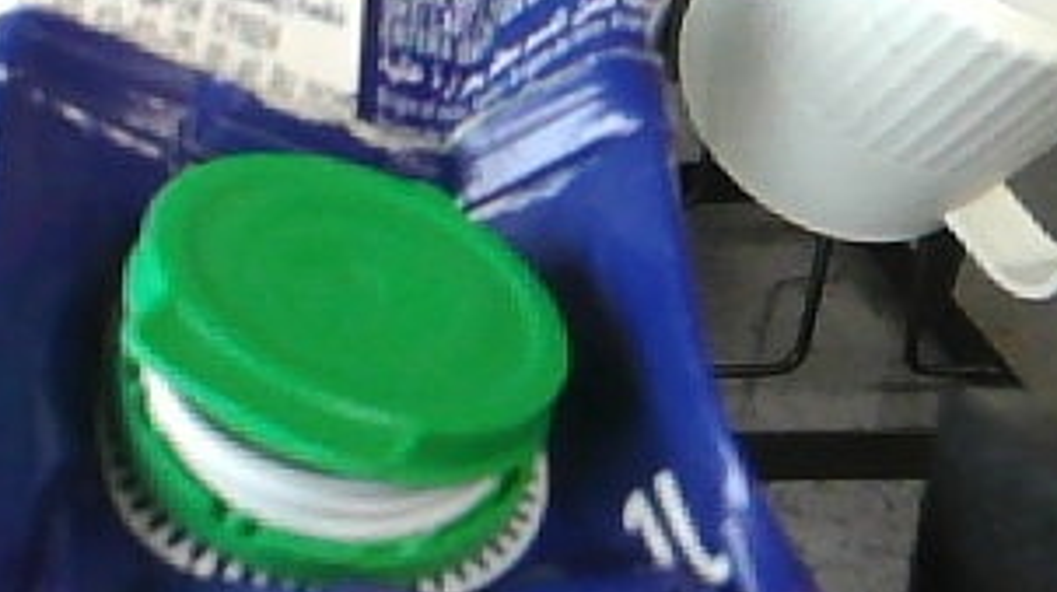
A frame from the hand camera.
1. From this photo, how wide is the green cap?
Somewhere near 2.9 cm.
